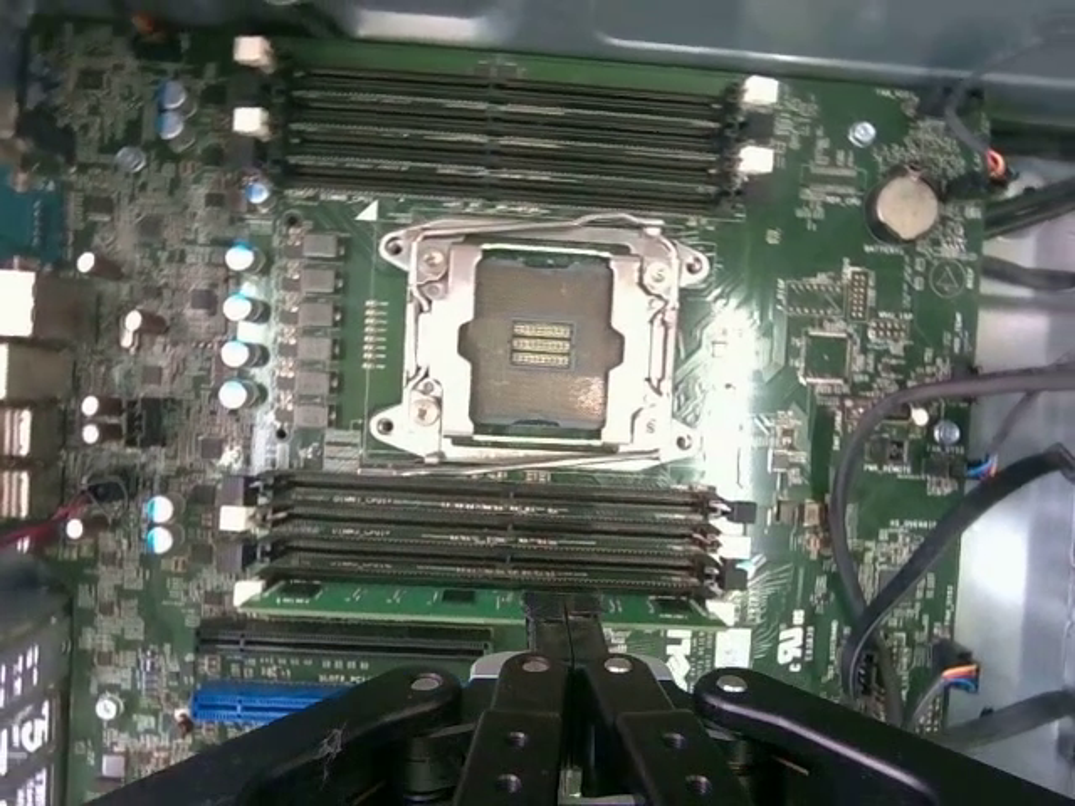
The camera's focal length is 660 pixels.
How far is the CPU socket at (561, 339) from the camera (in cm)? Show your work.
Real size ≈ 8.3 cm
Edge pixels: (407, 333), (674, 344)
Size in the image = √((674 - 407)² + (344 - 333)²) = 267 px
Depth = focal length × real size / size in the image = 660 × 8.3 / 267 = 20.5 cm
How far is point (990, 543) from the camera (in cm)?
23.2
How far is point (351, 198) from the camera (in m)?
0.207
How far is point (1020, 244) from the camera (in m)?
0.230
